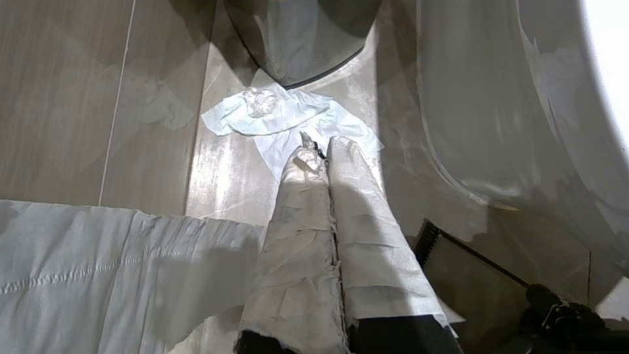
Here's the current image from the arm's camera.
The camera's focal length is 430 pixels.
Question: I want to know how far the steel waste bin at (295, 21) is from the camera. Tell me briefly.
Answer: The steel waste bin at (295, 21) sits 456 mm from the camera.

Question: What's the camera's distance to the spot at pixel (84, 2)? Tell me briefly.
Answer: From the lens, the spot at pixel (84, 2) is about 303 mm away.

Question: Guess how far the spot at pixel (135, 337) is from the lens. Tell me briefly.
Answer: The estimated depth of the spot at pixel (135, 337) from the camera is 217 mm.

